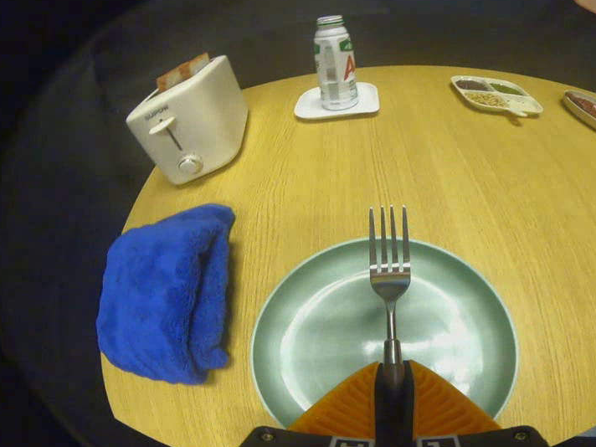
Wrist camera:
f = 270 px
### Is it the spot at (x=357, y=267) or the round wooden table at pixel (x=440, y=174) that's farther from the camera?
the round wooden table at pixel (x=440, y=174)

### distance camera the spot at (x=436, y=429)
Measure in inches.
2.3 inches

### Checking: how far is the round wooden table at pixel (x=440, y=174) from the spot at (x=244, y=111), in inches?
13.3 inches

